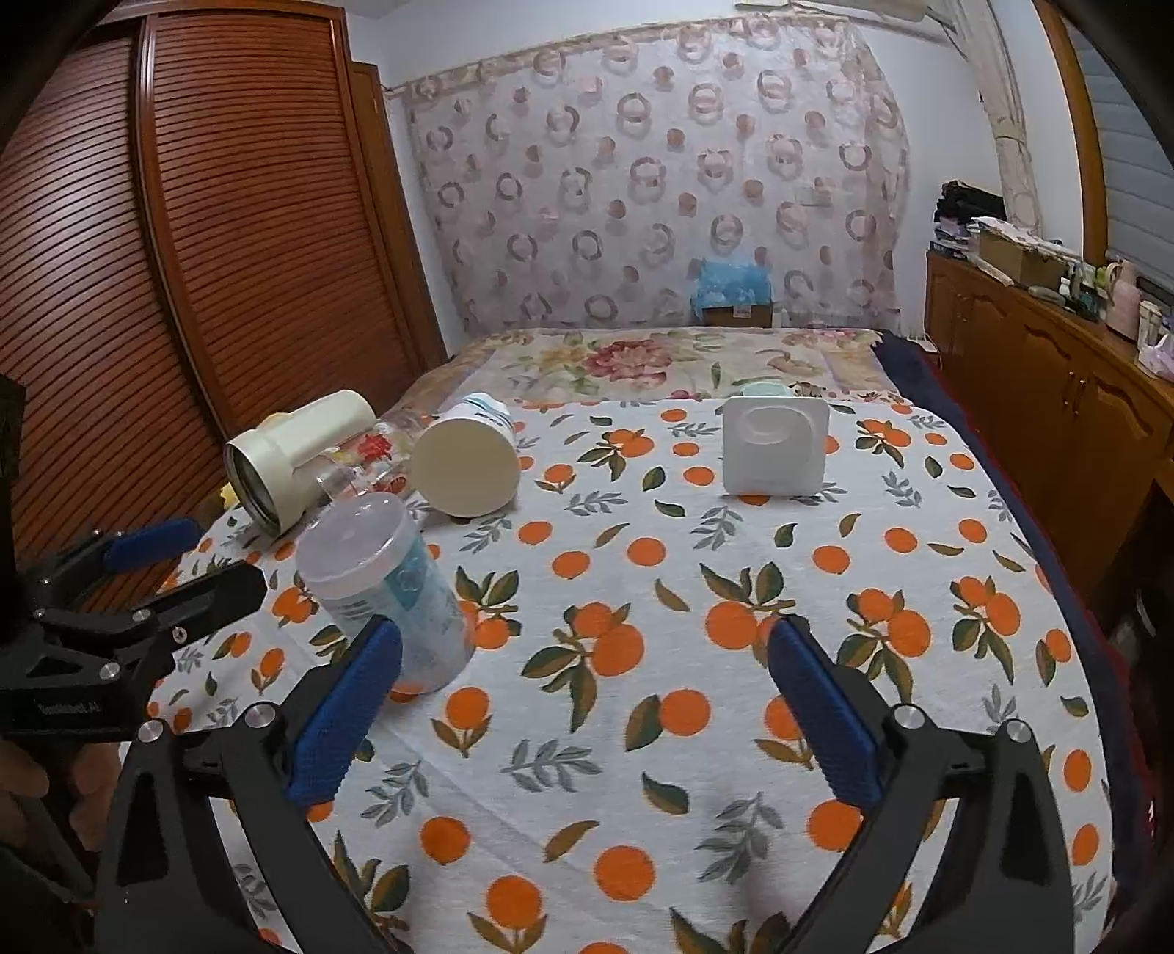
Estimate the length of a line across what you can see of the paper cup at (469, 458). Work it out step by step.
Actual size ≈ 7.0 cm
Edges: (436, 419), (507, 502)
Size in the image = √((507 − 436)² + (502 − 419)²) = 109 px
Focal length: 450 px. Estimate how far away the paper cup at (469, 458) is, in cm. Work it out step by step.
Depth = focal length × actual size ÷ size in the image = 450 × 7.0 ÷ 109 = 28.9 cm
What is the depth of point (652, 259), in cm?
186.3
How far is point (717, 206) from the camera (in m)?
1.640
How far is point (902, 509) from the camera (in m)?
0.227
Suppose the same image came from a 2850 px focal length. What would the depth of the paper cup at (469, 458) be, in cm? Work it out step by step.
Depth = focal length × actual size ÷ size in the image = 2850 × 7.0 ÷ 109 = 183.0 cm
